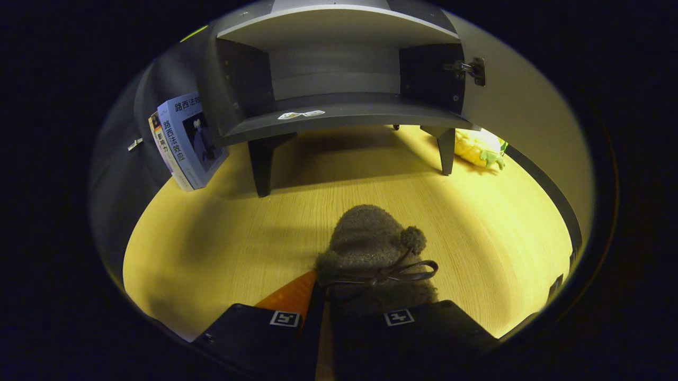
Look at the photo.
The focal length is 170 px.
Given the wooden floor @ <223, 249> and point <283, 167>, return the one closer to the camera. Reply in plain English.
Answer:
Should be the wooden floor @ <223, 249>.
Given the shoe cabinet @ <334, 111> and point <443, 203>, return the one closer to the camera. Reply in plain English.
Answer:
Should be the shoe cabinet @ <334, 111>.
Given point <346, 238> and point <461, 166>, return the one closer to the camera. Reply in plain English.
Answer:
Should be point <346, 238>.
Given point <323, 185> and point <448, 224>, return the one closer to the camera. Reply in plain English.
Answer:
Should be point <448, 224>.
How far does point <344, 172> lie from the point of view of this shot? Reply in plain English.
Answer:
I'd say 28.6 centimeters.
Next, the distance between the wooden floor @ <223, 249> and point <323, 185>. Reply in plain English.
Answer:
Somewhere around 18.4 centimeters.
Kindly provide the distance between the shoe cabinet @ <334, 111> and point <461, 166>. Reply in plain English.
Answer:
Somewhere around 27.6 centimeters.
